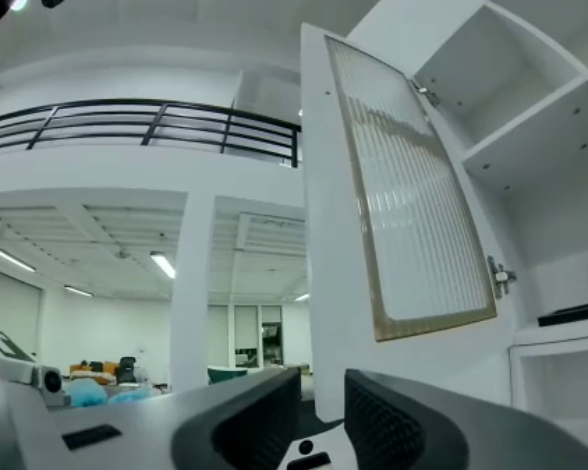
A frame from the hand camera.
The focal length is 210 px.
Q: So which is further, point [166, 306] or point [473, 222]?
A: Point [166, 306]
Q: How far does the camera sit from the hinge at [496, 278]? Say it as you would aloud.
A: Twenty-one centimetres
Q: Please determine how far apart point [186, 278] and the hinge at [496, 278] are. Say it as you would aloud.
A: One hundred fifty-eight centimetres
Q: Check: point [284, 211] nearer than 300 centimetres to camera? Yes or no?
A: Yes
Q: Pick the nearer of point [312, 255] and point [186, 278].
A: Point [312, 255]
